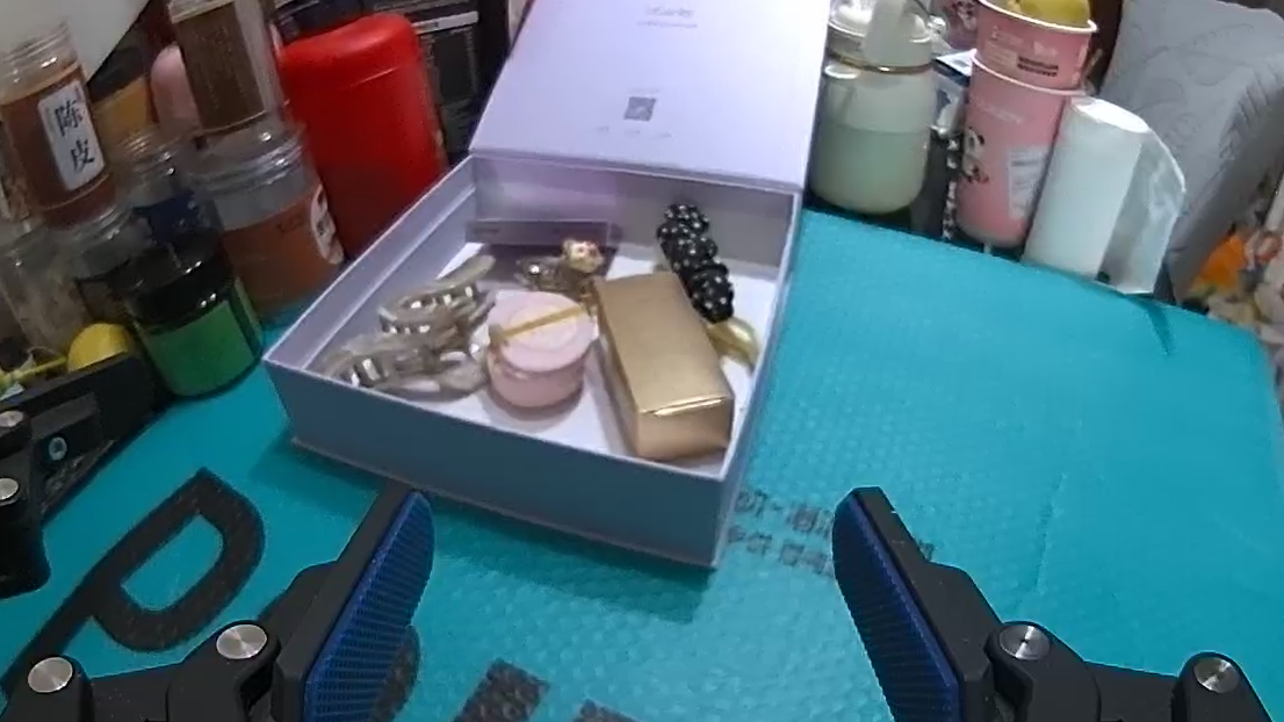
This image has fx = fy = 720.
<question>Looking at the round pink compact, how wide is it?</question>
<answer>4.8 centimeters</answer>
<question>Please report the distance between the lens and the lilac box at <663, 74>.</question>
<answer>45.8 centimeters</answer>
